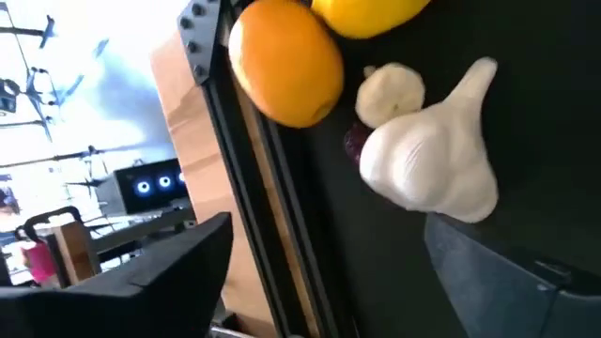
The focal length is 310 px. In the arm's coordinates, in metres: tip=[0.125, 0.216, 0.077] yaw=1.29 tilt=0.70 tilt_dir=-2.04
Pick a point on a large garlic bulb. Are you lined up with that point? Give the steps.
Large garlic bulb: pixel (432, 161)
Spot straight below the gripper: (412, 181)
Offset right in the picture ~ 0.020 m
Offset up in the picture ~ 0.019 m
Picture right, in the arm's axes = (cos(yaw), sin(yaw)) = (cos(1.29), sin(1.29)) = (0.277, 0.961)
Picture up, in the arm's axes = (-sin(yaw), cos(yaw)) = (-0.961, 0.277)
Move = offset right * picture right + offset up * picture up = 0.020 * (0.277, 0.961) + 0.019 * (-0.961, 0.277) = (-0.013, 0.024) m
Goal = tip + move = (0.125, 0.216) + (-0.013, 0.024) = (0.112, 0.240) m
Distance to move = sqrt((-0.013)**2 + 0.024**2) = 0.027 m
Lined up (within 0.02 m)? 0.027 >= 0.02, so no
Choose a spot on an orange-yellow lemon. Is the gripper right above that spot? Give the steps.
Orange-yellow lemon: pixel (285, 61)
Spot straight below the gripper: (412, 181)
Offset right in the picture ~ -0.050 m
Offset up in the picture ~ 0.063 m
Picture right, in the arm's axes = (cos(yaw), sin(yaw)) = (cos(1.29), sin(1.29)) = (0.277, 0.961)
Picture up, in the arm's axes = (-sin(yaw), cos(yaw)) = (-0.961, 0.277)
Move = offset right * picture right + offset up * picture up = -0.050 * (0.277, 0.961) + 0.063 * (-0.961, 0.277) = (-0.074, -0.031) m
Goal = tip + move = (0.125, 0.216) + (-0.074, -0.031) = (0.051, 0.185) m
Distance to move = sqrt((-0.074)**2 + (-0.031)**2) = 0.080 m
Lined up (within 0.02 m)? 0.080 >= 0.02, so no
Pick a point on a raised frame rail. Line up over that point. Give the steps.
Raised frame rail: pixel (235, 141)
Spot straight below the gripper: (412, 181)
Offset right in the picture ~ -0.146 m
Offset up in the picture ~ 0.011 m
Picture right, in the arm's axes = (cos(yaw), sin(yaw)) = (cos(1.29), sin(1.29)) = (0.277, 0.961)
Picture up, in the arm's axes = (-sin(yaw), cos(yaw)) = (-0.961, 0.277)
Move = offset right * picture right + offset up * picture up = -0.146 * (0.277, 0.961) + 0.011 * (-0.961, 0.277) = (-0.051, -0.137) m
Goal = tip + move = (0.125, 0.216) + (-0.051, -0.137) = (0.074, 0.079) m
Distance to move = sqrt((-0.051)**2 + (-0.137)**2) = 0.146 m
Lined up before moving (within 0.02 m)? 0.146 >= 0.02, so no
